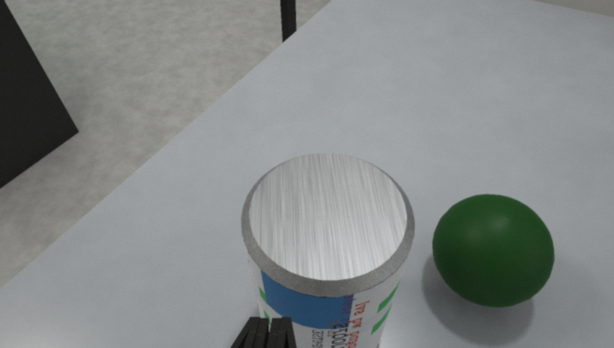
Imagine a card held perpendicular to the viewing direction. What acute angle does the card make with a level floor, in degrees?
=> Around 42°
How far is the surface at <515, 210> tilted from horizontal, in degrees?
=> Around 12°
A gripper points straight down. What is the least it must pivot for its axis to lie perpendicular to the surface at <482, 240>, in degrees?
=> Around 37°
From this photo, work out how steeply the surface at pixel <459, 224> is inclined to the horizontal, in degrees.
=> Around 49°
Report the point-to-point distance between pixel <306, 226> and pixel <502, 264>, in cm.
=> Around 12 centimeters
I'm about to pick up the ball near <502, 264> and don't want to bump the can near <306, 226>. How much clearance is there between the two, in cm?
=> Around 3 centimeters
